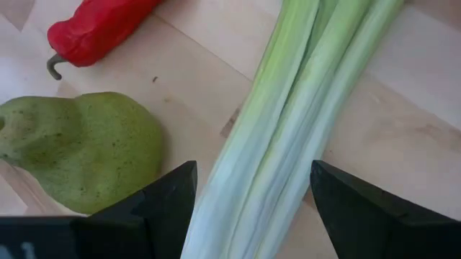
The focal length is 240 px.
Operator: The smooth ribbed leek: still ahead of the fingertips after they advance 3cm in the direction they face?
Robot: no
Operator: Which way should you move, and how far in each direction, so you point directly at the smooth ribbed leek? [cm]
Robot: right by 1.9cm, then up by 1.2cm
